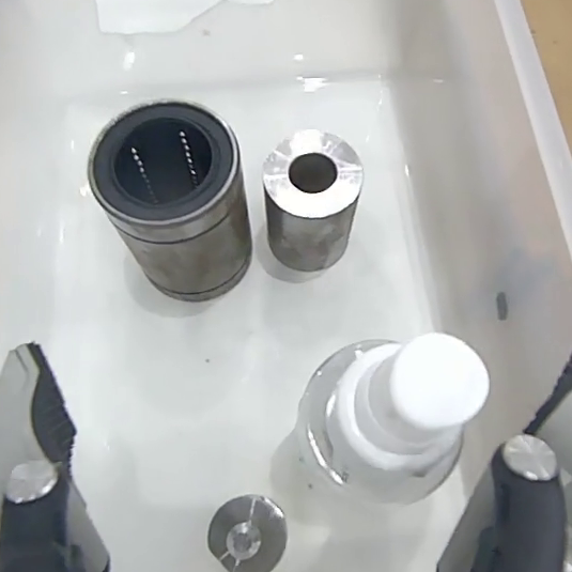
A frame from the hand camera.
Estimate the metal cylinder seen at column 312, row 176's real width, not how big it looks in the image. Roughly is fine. 3 centimeters
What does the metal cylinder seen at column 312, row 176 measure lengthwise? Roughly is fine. 6 centimeters
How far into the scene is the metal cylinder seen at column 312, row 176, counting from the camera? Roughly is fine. 20 centimeters
